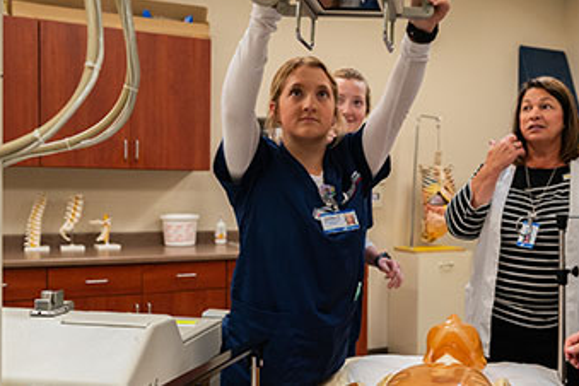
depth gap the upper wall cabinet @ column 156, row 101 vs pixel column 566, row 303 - 105cm
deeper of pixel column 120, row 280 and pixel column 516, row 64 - pixel column 516, row 64
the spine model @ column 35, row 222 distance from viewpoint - 362cm
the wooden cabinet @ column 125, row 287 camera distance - 347cm
